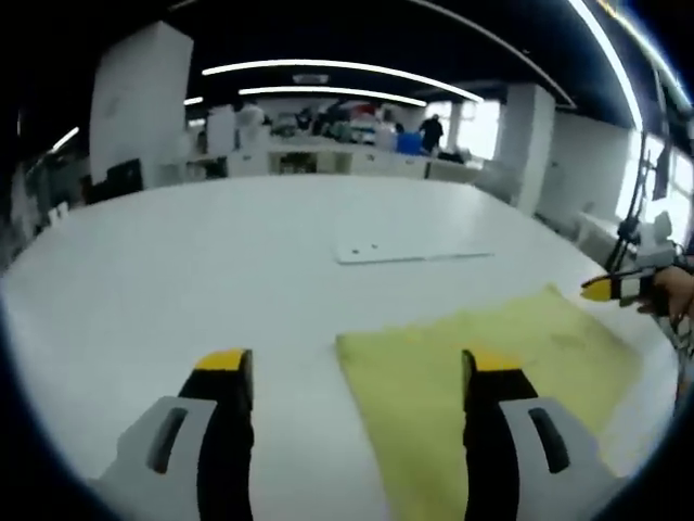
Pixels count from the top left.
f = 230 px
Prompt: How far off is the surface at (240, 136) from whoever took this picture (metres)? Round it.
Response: 1.69 m

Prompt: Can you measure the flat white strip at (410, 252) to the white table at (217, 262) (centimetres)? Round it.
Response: 29 cm

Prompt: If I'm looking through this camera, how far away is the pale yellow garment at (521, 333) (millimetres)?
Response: 208 mm

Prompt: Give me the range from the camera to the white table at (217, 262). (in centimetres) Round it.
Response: 29 cm

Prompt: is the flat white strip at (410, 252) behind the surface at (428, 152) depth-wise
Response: no

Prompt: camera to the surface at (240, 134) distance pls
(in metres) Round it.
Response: 1.68 m

